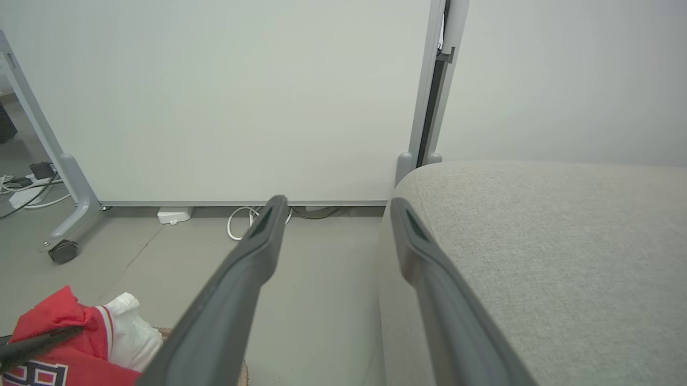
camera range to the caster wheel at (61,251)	66.4cm
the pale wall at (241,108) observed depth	63.7cm
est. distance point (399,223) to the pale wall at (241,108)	64.3cm
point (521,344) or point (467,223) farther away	point (467,223)
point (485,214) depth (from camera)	30.4cm
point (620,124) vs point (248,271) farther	point (620,124)
